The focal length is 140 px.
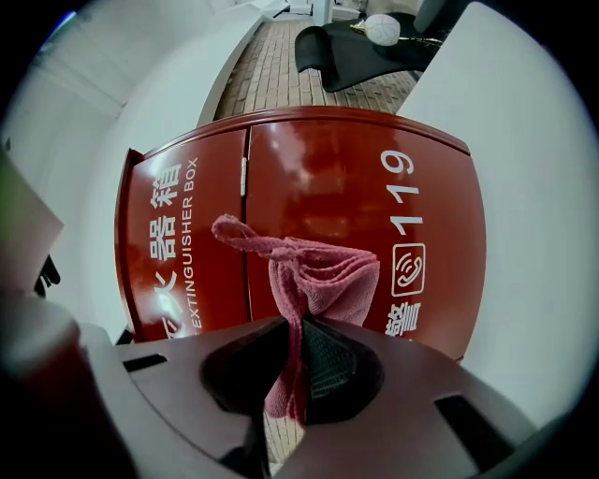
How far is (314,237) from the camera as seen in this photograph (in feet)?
0.361

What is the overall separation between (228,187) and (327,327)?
13.5 cm

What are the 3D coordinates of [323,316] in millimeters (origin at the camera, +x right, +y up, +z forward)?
(22, -54, 103)

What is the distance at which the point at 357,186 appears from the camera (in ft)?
0.348

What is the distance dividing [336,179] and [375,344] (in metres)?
0.117

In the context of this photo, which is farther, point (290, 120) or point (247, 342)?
point (290, 120)

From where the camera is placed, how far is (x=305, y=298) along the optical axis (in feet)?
0.341

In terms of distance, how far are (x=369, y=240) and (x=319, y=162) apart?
7.7 centimetres

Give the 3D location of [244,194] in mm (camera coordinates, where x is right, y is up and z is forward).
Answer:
(-43, 45, 113)

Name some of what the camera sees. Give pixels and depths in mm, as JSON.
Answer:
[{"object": "pink cloth", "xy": [317, 272], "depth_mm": 106}]

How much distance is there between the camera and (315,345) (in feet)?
0.272

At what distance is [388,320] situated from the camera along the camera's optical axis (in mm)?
106

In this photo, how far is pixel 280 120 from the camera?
109mm

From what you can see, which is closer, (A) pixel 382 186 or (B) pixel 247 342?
(B) pixel 247 342

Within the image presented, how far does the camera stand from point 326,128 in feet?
0.351

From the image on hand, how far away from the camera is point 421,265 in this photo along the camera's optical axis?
10.3 centimetres

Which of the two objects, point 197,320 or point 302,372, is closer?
point 302,372

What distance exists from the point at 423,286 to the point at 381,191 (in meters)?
0.097
